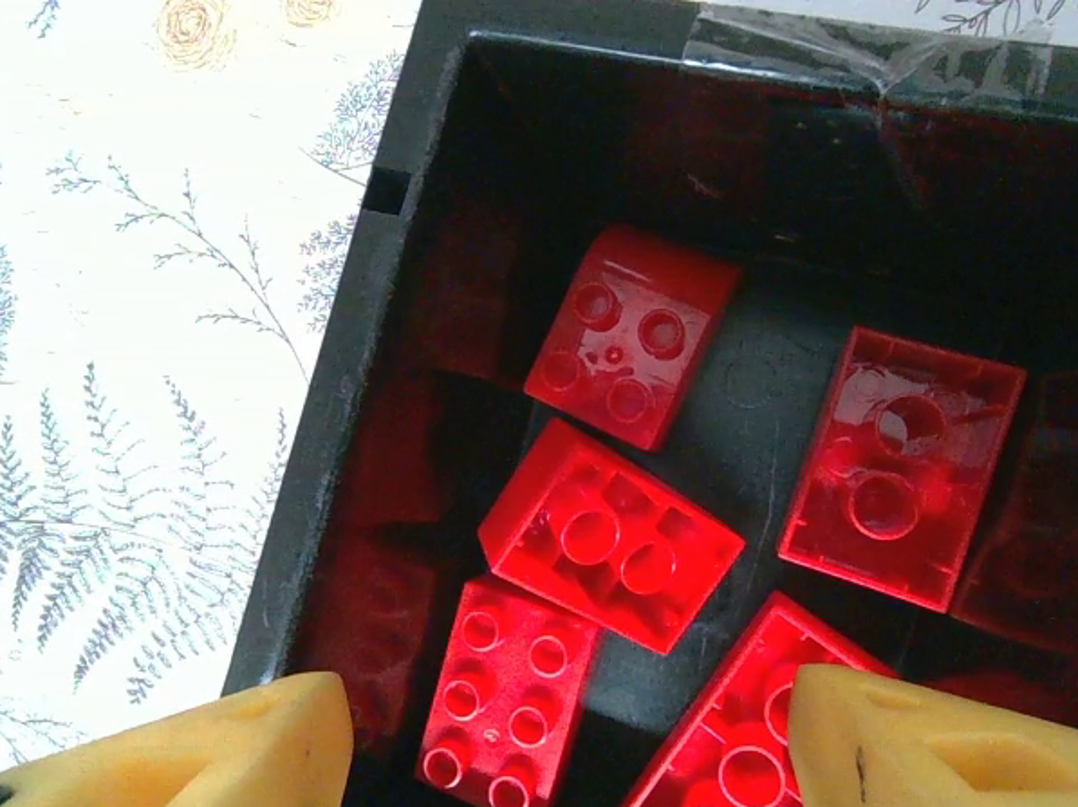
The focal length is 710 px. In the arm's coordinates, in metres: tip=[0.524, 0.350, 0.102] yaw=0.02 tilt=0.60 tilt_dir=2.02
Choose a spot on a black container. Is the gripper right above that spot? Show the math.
Black container: at (923, 188)
Going straight down, the gripper lands at: (640, 627)
Offset right in the image ≈ 0.051 m
Offset up in the image ≈ 0.074 m
Image right, in the arm's axes = (cos(yaw), sin(yaw)) = (cos(0.02), sin(0.02)) = (1.000, 0.020)
Image up, in the arm's axes = (-sin(yaw), cos(yaw)) = (-0.020, 1.000)
Move = offset right × image right + offset up × image up = 0.051 × (1.000, 0.020) + 0.074 × (-0.020, 1.000) = (0.050, 0.075) m
Goal = tip + move = (0.524, 0.350) + (0.050, 0.075) = (0.574, 0.425) m
Length of the move = √(0.050² + 0.075²) = 0.090 m
Lined up (within 0.02 m)? 0.090 ≥ 0.02, so no
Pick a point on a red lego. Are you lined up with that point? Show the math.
Red lego: at (585, 531)
Going straight down, the gripper lands at: (640, 627)
Offset right in the image ≈ -0.011 m
Offset up in the image ≈ 0.020 m
Image right, in the arm's axes = (cos(yaw), sin(yaw)) = (cos(0.02), sin(0.02)) = (1.000, 0.020)
Image up, in the arm's axes = (-sin(yaw), cos(yaw)) = (-0.020, 1.000)
Move = offset right × image right + offset up × image up = -0.011 × (1.000, 0.020) + 0.020 × (-0.020, 1.000) = (-0.011, 0.020) m
Goal = tip + move = (0.524, 0.350) + (-0.011, 0.020) = (0.513, 0.370) m
Length of the move = √((-0.011)² + 0.020²) = 0.023 m
Lined up (within 0.02 m)? 0.023 ≥ 0.02, so no
